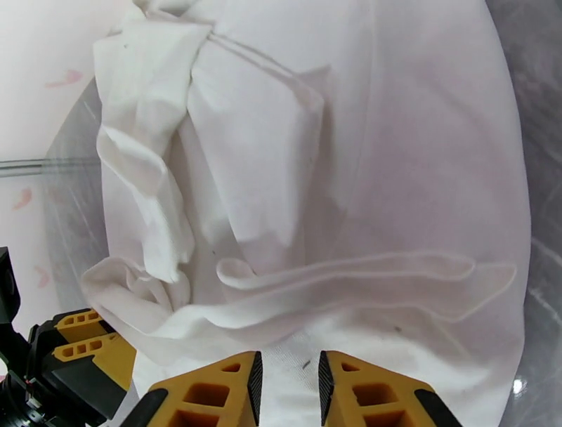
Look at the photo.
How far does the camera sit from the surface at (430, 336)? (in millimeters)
about 99 mm
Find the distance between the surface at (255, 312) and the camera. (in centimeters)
about 11.4 cm
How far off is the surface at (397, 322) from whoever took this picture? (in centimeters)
about 10.5 cm
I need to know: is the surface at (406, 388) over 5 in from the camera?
no
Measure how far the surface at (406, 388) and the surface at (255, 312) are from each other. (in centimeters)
about 6.9 cm
